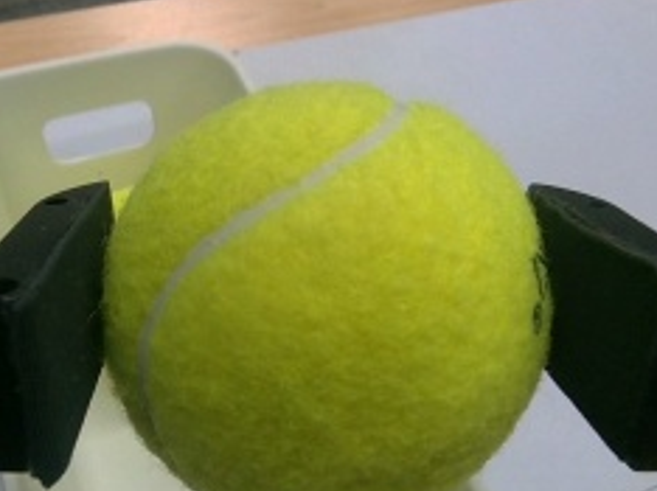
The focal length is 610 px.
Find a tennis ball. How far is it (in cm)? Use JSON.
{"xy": [329, 307], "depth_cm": 7.6}
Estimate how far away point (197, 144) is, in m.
0.09
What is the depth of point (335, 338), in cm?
7.6
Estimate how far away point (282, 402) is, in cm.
7.8
